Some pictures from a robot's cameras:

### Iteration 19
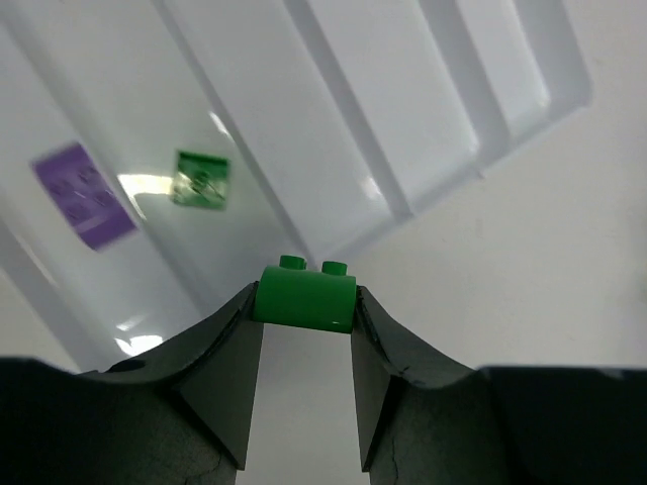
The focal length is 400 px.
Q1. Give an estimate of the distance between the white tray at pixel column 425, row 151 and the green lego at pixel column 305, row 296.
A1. around 23.2 centimeters


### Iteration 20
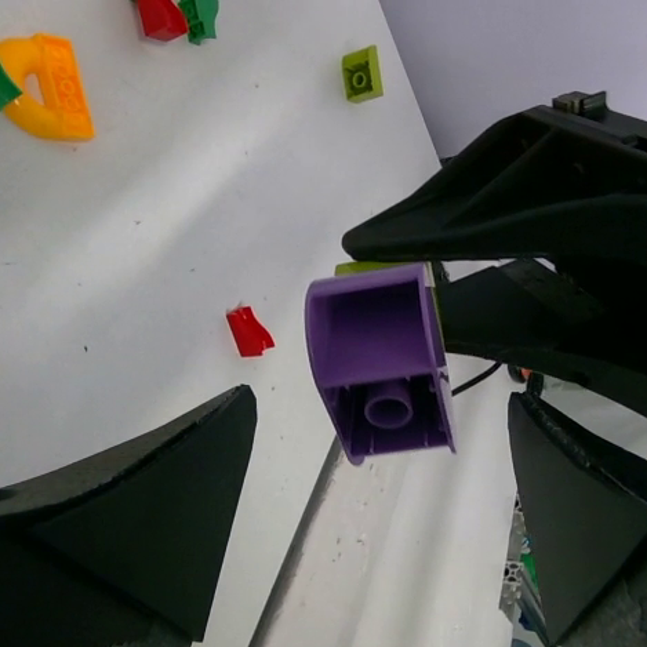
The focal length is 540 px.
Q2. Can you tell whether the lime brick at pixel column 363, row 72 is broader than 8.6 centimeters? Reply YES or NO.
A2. NO

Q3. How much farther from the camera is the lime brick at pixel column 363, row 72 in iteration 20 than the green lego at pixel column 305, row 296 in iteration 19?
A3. 38.8 centimeters

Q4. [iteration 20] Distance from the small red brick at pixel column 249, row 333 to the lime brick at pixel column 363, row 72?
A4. around 30.0 centimeters

